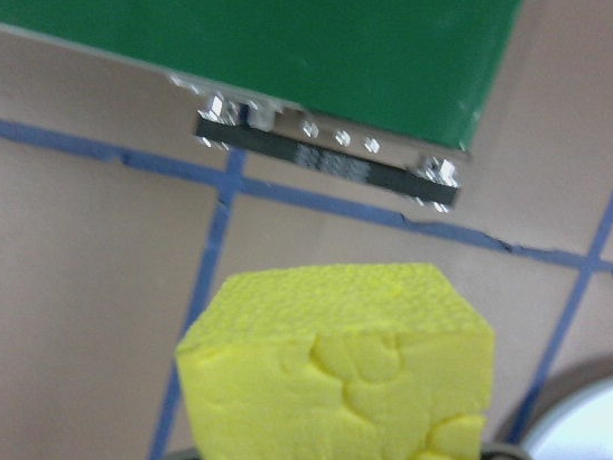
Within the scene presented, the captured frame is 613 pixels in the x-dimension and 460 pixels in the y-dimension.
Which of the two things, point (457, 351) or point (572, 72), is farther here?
point (572, 72)

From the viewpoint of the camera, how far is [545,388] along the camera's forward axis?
372 mm

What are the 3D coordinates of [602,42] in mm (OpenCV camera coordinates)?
(171, -108, 300)

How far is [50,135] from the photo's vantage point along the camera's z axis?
268 millimetres

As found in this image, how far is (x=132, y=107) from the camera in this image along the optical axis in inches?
10.95

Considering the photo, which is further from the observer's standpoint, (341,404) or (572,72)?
(572,72)

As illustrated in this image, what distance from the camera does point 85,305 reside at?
1.001 feet

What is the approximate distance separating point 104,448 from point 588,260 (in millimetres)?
341

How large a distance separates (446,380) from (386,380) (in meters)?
0.012

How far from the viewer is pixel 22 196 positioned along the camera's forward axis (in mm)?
282

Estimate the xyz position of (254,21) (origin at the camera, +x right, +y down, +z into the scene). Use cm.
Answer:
(-2.0, -7.9, 19.5)

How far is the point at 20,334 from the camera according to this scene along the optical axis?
304 millimetres

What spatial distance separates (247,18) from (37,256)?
0.619ft

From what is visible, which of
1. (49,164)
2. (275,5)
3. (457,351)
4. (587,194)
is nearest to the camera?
(457,351)

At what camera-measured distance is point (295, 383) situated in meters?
0.105

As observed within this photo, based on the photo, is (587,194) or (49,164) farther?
(587,194)

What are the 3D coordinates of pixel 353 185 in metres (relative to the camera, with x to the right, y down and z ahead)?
(0.027, -0.026, 0.301)

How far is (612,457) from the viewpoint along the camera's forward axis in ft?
1.300

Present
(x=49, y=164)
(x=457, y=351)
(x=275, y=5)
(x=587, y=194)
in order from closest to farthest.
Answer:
(x=457, y=351) → (x=275, y=5) → (x=49, y=164) → (x=587, y=194)

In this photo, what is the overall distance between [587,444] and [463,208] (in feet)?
0.718

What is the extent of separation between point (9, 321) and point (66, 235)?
0.064 meters

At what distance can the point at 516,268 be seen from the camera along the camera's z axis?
1.109ft
